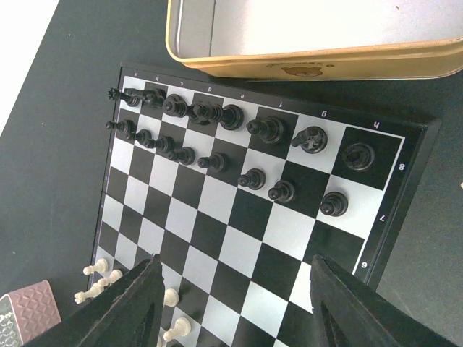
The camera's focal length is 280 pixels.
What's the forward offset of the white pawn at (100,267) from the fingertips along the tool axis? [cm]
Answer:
Approximately 16.0 cm.
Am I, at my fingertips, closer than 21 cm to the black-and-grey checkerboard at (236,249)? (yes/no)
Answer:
Yes.
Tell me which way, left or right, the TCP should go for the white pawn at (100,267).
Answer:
Left.
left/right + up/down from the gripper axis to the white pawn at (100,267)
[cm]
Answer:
14.7 cm left / 15.6 cm down.
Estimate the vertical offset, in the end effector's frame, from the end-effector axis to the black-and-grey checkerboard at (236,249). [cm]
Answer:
7.8 cm down.
